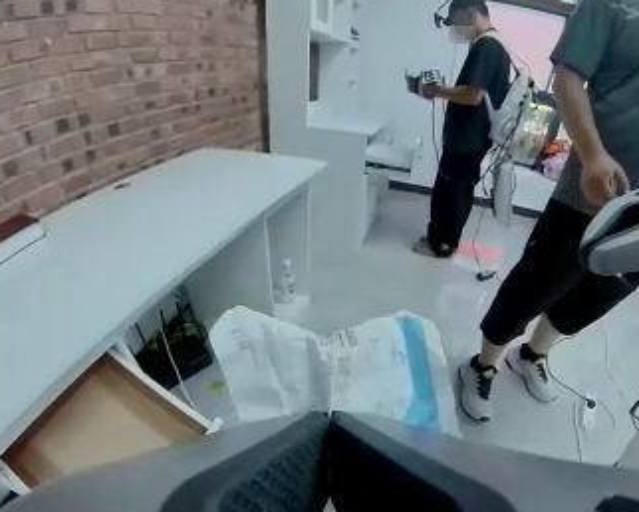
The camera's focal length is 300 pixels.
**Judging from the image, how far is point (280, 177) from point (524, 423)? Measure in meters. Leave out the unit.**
1.375

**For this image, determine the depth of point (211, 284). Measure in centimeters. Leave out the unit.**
127.5

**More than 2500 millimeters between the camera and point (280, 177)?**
no

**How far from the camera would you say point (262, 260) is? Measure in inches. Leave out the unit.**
41.4

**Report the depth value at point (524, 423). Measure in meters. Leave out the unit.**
0.978

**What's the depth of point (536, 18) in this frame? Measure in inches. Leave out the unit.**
83.8

